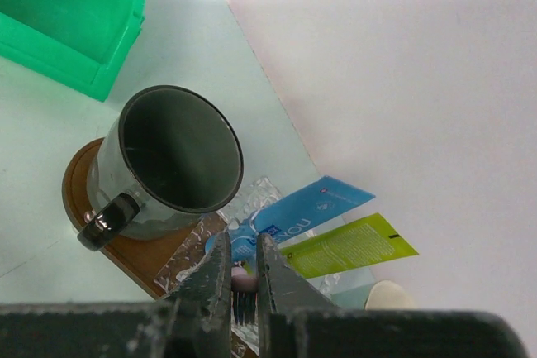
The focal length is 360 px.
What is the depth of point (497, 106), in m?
0.365
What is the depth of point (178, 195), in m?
0.297
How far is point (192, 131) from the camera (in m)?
0.269
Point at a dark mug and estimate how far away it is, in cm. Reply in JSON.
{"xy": [167, 167], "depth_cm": 29.9}
